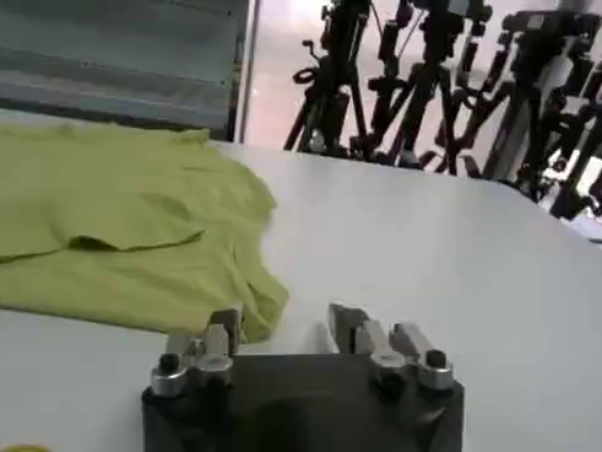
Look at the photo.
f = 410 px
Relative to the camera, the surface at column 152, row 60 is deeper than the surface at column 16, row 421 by 42.3 inches.
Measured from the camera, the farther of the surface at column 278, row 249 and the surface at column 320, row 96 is the surface at column 320, row 96.
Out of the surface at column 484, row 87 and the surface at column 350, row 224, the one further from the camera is the surface at column 484, row 87.
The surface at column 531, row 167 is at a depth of 45.0 inches.
